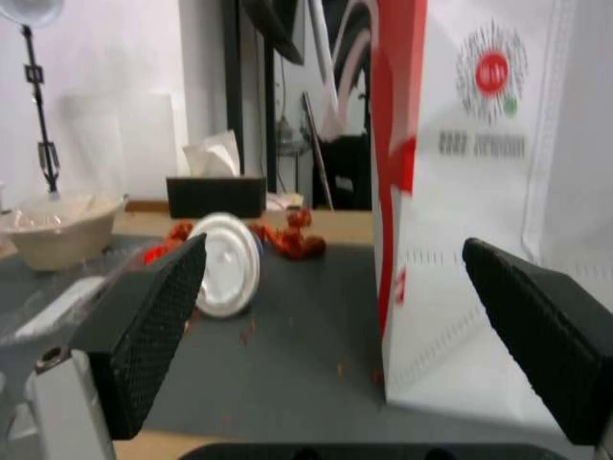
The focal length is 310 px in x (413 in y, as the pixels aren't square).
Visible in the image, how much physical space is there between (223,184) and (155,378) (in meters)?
0.689

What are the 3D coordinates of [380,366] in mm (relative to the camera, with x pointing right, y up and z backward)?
(69, -97, -296)

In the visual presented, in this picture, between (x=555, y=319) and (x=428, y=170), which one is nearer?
(x=555, y=319)

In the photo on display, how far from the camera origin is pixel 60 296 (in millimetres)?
408

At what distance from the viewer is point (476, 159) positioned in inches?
7.95

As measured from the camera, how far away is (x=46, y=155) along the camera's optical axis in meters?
0.737

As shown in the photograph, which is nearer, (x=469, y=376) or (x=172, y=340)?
(x=172, y=340)

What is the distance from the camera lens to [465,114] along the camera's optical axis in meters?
0.199

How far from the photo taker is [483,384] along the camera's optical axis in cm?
22.2

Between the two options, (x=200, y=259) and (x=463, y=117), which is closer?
(x=200, y=259)

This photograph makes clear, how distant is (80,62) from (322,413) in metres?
0.961

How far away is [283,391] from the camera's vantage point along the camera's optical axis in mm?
270

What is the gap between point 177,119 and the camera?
801mm

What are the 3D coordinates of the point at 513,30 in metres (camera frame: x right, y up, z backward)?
(0.124, 0.091, -0.186)

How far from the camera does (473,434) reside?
0.230 m

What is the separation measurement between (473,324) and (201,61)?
89.4 cm

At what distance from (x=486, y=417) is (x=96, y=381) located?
0.249 m

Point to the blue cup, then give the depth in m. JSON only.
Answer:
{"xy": [227, 266], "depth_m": 0.359}
